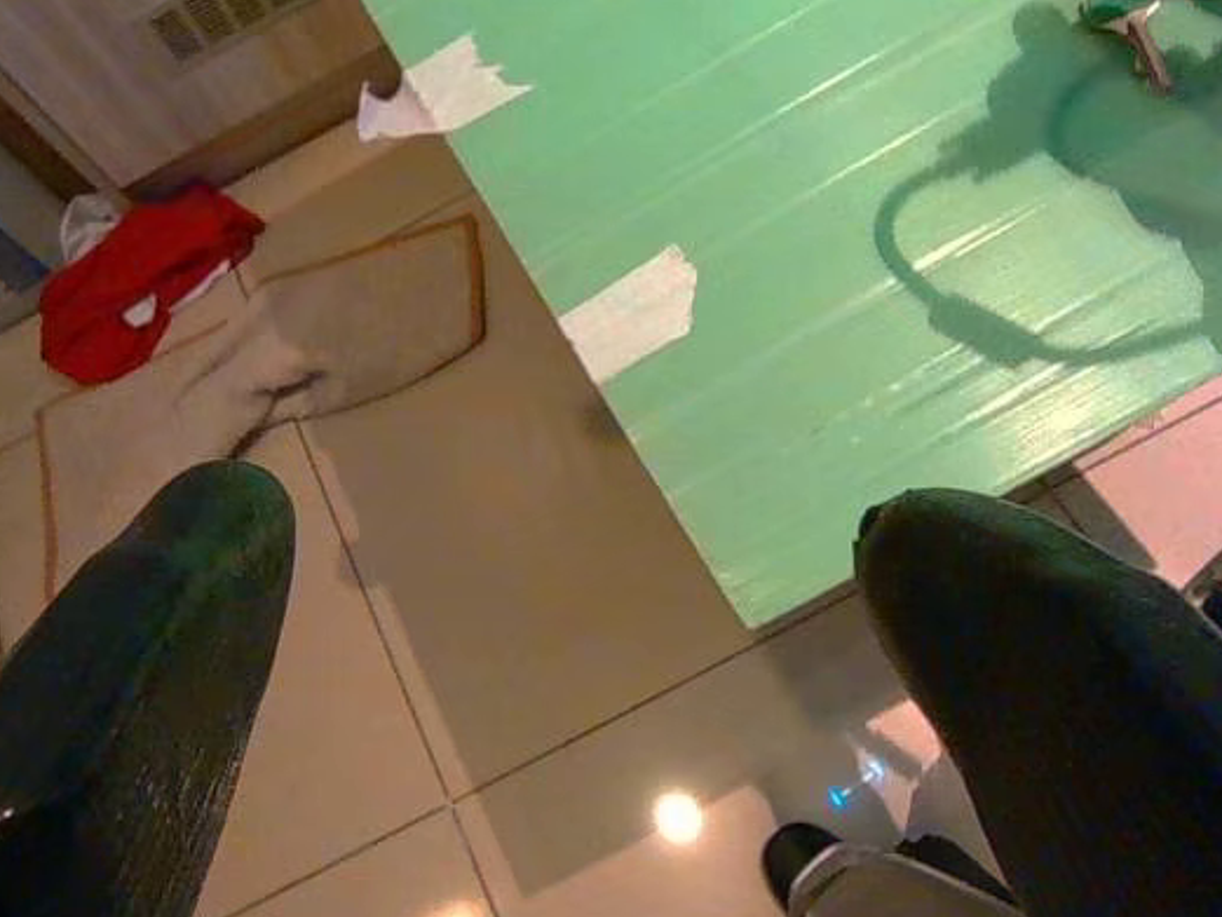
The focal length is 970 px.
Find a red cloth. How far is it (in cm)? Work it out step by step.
Location: (163, 249)
Endpoints: (53, 367), (219, 192)
Apparent size = √((219 − 53)² + (367 − 192)²) = 241 px
Physical size ≈ 25.0 cm
Distance = focal length × physical size / apparent size = 970 × 25.0 / 241 = 100.6 cm
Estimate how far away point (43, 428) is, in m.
0.99
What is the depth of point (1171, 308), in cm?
28.3
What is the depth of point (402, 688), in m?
0.83
